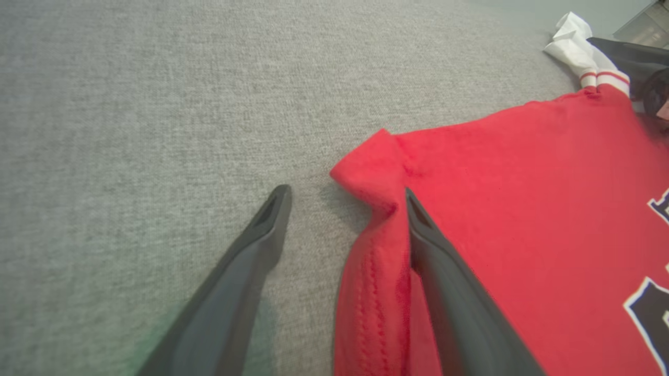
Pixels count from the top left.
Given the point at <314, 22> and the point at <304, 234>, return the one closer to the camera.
the point at <304, 234>

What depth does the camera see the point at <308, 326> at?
around 79 mm

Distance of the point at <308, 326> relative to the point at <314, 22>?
around 157 mm

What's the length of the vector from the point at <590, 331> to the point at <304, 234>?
around 129 mm

